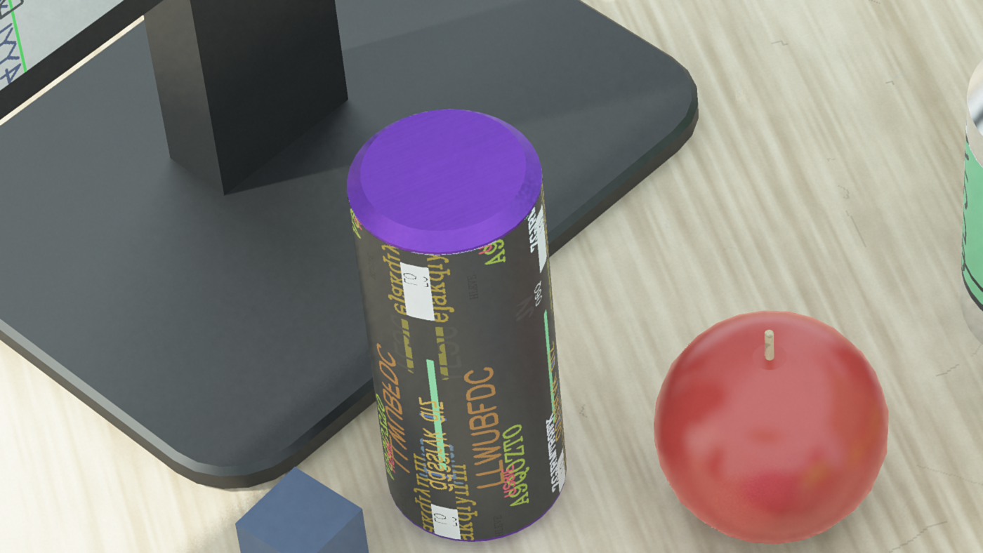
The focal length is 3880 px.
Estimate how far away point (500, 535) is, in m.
1.125
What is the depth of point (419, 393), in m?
1.080
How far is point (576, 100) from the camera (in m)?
1.234
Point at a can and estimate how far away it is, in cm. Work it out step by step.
Position in the image: (460, 322)
Opposite edges: (366, 333), (553, 317)
Span in pixels = √((553 - 366)² + (333 - 317)²) = 188 px
True span ≈ 5.2 cm
Distance = focal length · true span / span in pixels = 3880 · 5.2 / 188 = 107.3 cm
